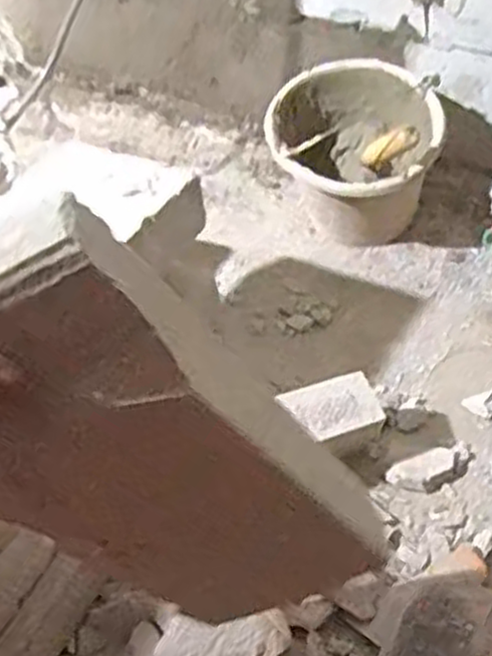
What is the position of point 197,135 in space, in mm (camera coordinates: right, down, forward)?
(-84, -353, 1568)

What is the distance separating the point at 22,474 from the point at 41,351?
1.366ft

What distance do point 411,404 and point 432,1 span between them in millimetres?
642

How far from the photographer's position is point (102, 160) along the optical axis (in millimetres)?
1010

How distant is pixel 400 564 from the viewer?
924mm

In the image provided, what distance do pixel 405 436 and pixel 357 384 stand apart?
12.2 cm

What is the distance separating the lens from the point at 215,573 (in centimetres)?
92.0

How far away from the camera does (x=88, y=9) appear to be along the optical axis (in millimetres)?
1555

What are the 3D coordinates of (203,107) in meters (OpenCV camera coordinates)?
(-0.073, -0.408, 1.592)

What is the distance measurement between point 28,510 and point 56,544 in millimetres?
55

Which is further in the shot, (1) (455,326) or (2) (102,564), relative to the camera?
(1) (455,326)

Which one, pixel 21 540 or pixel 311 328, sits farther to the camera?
pixel 311 328

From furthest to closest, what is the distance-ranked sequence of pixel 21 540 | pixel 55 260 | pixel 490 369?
pixel 490 369 → pixel 21 540 → pixel 55 260

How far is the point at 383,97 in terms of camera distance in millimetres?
1338

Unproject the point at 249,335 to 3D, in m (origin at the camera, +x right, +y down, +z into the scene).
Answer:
(0.008, 0.015, 1.218)

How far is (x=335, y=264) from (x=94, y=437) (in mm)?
636

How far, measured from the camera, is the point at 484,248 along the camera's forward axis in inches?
51.52

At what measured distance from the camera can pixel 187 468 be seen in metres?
0.892

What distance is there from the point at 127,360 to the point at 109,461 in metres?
0.442

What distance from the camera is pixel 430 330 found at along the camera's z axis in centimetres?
121.5

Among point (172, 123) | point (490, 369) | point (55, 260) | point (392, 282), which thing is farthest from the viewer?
point (172, 123)

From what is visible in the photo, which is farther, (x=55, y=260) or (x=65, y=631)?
(x=65, y=631)

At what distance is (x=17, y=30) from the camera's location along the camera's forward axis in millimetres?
1665
